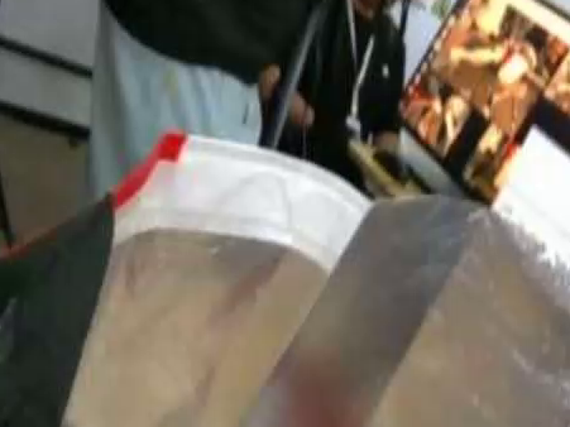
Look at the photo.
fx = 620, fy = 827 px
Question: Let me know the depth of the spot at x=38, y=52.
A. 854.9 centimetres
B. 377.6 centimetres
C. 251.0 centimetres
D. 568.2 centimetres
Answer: C

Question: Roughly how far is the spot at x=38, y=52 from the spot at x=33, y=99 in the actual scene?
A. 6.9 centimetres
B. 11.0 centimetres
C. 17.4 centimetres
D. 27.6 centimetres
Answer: C

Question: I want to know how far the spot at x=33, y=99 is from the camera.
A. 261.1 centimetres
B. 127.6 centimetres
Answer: A

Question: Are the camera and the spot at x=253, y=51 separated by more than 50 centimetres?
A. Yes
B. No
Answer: A

